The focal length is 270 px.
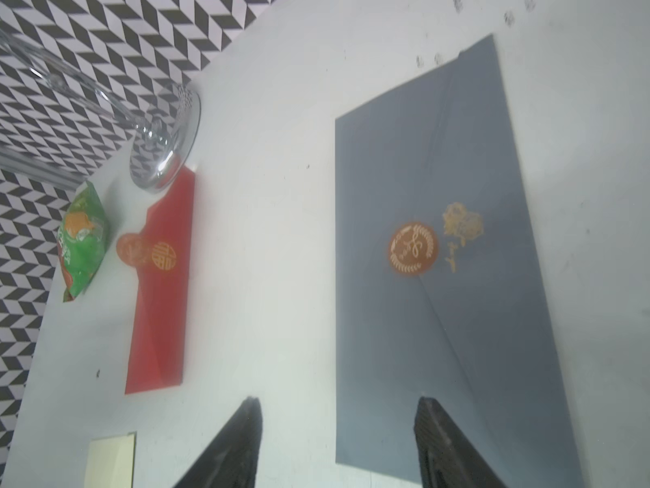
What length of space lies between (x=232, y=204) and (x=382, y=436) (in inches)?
8.69

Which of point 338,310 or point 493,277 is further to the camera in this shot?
point 338,310

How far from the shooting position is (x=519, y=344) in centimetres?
11.8

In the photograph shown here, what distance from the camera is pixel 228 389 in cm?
20.9

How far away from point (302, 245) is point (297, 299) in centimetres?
3.8

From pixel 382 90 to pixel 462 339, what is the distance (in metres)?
0.165

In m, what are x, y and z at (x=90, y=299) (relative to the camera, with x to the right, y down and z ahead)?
(-0.369, 0.083, 0.419)

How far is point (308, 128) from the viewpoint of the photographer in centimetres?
23.6

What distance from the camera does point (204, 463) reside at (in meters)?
0.061

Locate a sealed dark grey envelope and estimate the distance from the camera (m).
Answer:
(440, 253), 0.146 m

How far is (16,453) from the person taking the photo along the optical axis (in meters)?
0.443

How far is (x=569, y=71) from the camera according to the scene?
0.138m

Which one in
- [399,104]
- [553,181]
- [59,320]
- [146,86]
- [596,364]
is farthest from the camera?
[59,320]

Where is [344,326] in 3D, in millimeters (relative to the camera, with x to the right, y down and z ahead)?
(12, 48, 167)

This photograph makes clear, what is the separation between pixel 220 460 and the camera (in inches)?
2.43

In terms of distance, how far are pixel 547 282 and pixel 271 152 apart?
8.74 inches

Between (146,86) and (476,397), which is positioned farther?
(146,86)

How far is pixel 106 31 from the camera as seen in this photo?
14.48 inches
